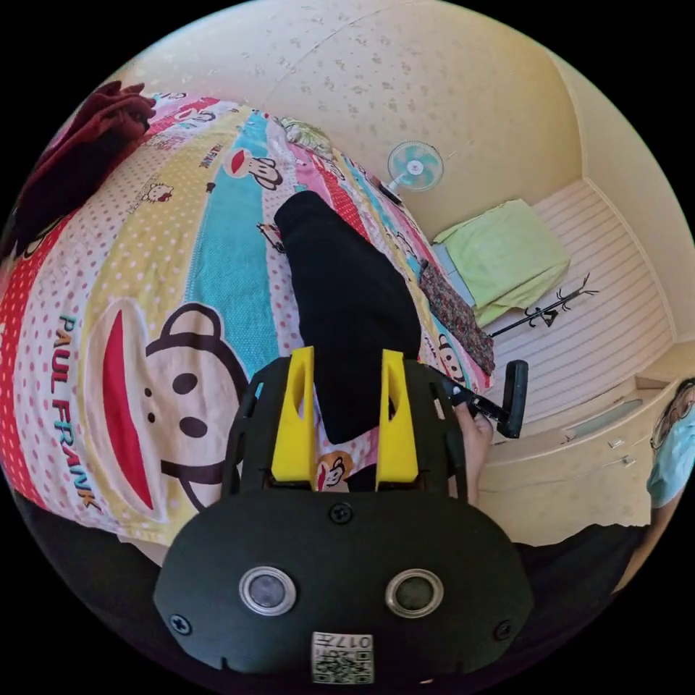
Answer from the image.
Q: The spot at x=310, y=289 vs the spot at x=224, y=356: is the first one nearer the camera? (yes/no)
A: no
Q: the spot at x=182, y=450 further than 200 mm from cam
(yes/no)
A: no
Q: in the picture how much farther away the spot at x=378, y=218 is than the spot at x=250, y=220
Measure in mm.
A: around 427 mm
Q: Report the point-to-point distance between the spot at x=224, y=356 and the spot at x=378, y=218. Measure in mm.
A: around 784 mm
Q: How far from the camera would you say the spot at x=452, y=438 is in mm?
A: around 72 mm
